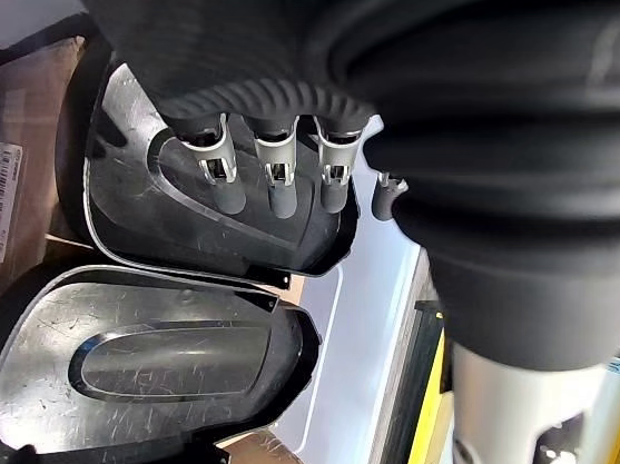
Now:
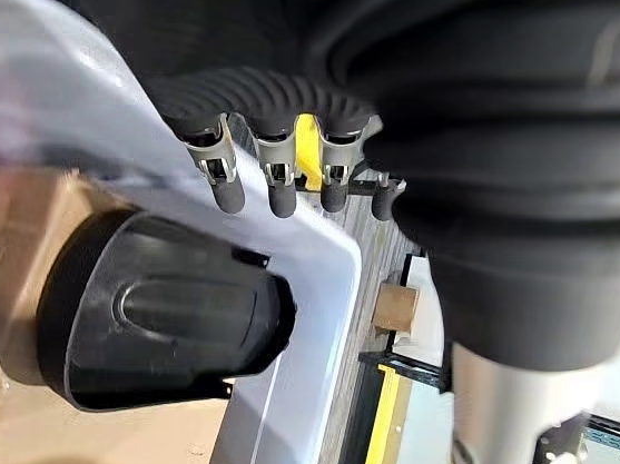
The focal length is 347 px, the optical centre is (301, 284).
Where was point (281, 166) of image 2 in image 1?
on the gripper
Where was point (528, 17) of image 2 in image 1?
on the gripper
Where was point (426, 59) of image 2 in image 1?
on the gripper
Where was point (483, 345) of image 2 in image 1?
on the gripper
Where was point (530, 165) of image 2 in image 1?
on the gripper
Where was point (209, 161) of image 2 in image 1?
on the gripper
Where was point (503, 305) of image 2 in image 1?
on the gripper
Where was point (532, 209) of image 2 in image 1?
on the gripper
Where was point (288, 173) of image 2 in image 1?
on the gripper
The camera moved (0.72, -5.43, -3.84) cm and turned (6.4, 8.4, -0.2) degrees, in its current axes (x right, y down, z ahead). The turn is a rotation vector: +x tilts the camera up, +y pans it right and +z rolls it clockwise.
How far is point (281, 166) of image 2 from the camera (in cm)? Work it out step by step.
In image 1: it moves with the camera, so can't triangulate
Estimated depth ≈ 15.9 cm
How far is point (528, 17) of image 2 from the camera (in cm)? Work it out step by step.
In image 1: it moves with the camera, so can't triangulate
Estimated depth ≈ 3.9 cm
